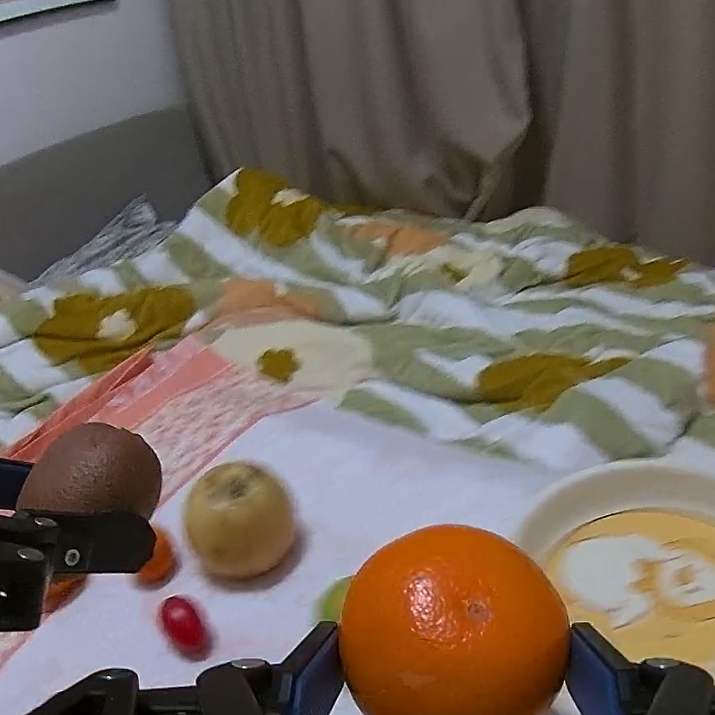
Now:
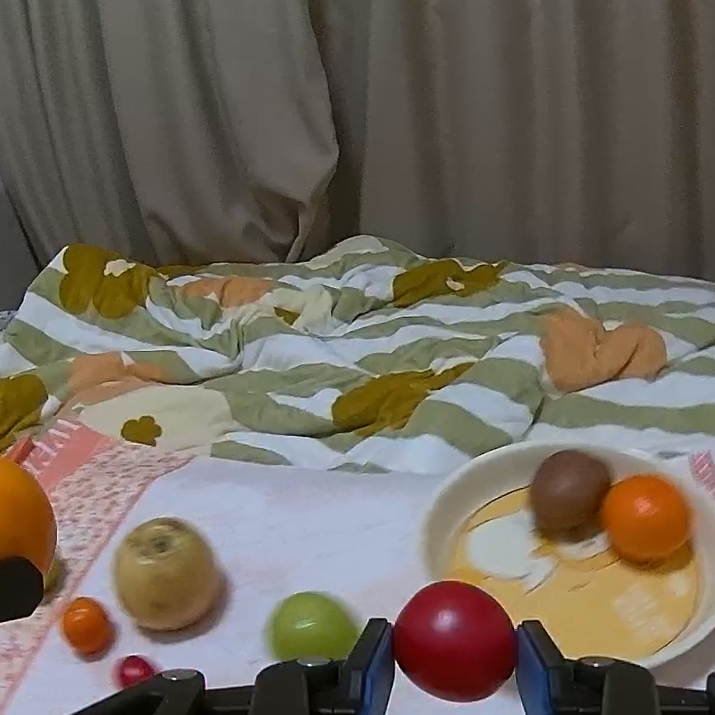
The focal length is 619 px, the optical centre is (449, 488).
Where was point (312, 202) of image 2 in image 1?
[497, 164]
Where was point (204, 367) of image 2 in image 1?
[358, 311]
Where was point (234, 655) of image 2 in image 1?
[284, 619]
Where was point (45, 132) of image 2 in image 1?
[233, 55]
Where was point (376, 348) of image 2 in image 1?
[536, 325]
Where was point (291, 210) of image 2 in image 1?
[475, 169]
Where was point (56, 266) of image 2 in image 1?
[226, 186]
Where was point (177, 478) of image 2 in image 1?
[286, 420]
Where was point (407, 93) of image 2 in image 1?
[606, 70]
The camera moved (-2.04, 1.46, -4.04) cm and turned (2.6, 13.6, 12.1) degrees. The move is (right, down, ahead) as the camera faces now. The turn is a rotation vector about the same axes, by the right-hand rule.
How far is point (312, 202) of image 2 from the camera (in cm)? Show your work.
Match in image 1: (497, 164)
Lens distortion: too large to triangulate
Estimated depth ≈ 126.5 cm
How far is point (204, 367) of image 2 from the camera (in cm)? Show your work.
Match in image 1: (358, 311)
Lens distortion: too large to triangulate
Estimated depth ≈ 100.7 cm
